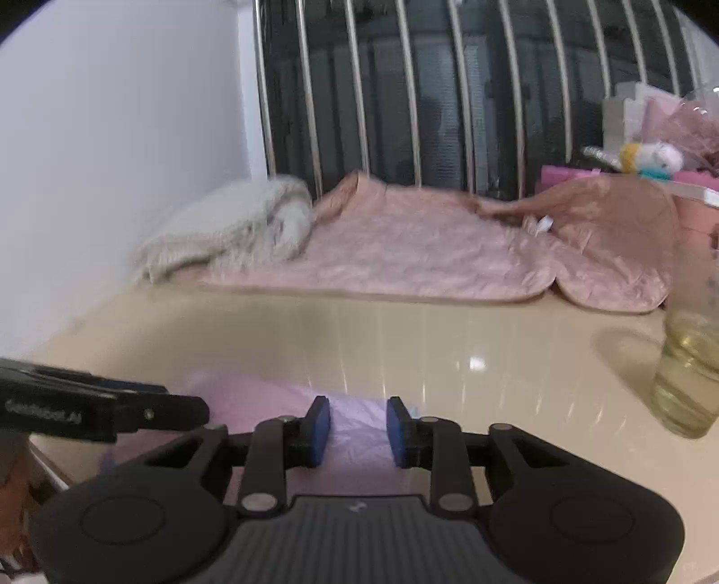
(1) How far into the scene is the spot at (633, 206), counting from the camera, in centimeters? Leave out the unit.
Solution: 30.0
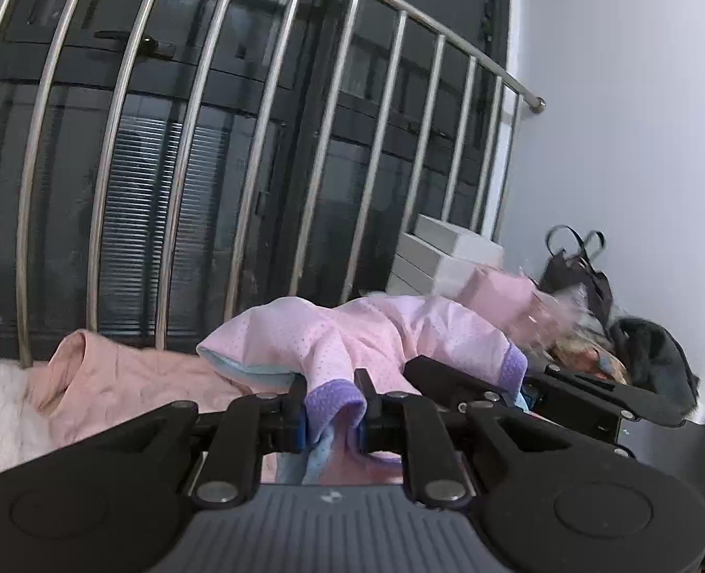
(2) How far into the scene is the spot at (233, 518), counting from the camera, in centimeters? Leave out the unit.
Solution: 5.2
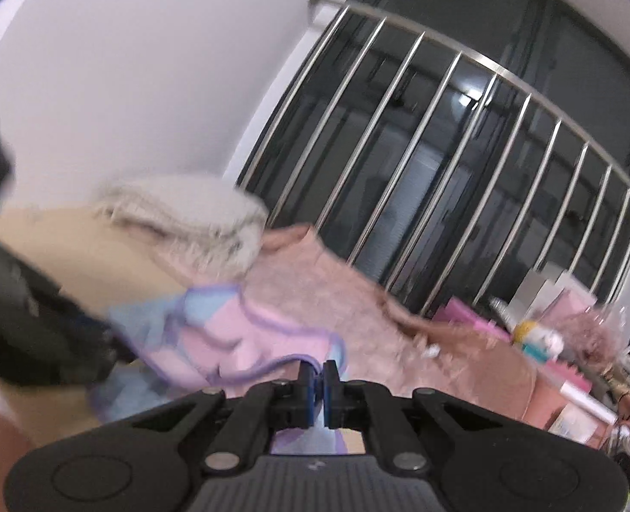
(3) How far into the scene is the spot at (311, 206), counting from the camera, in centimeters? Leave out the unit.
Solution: 98.8
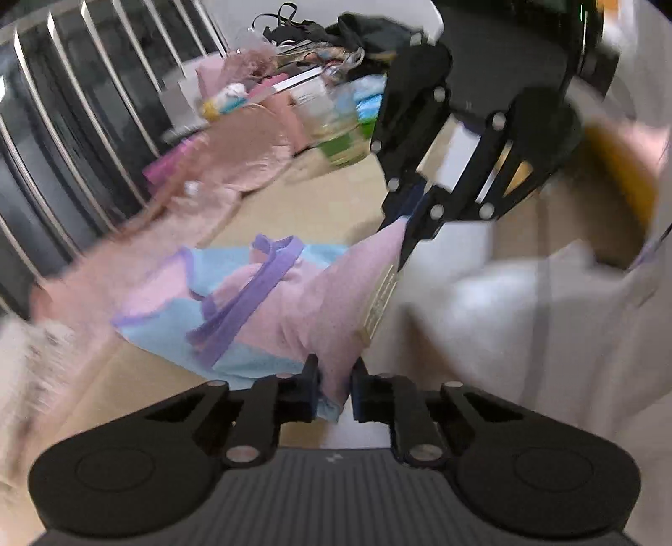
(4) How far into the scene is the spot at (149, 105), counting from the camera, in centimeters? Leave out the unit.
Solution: 76.7
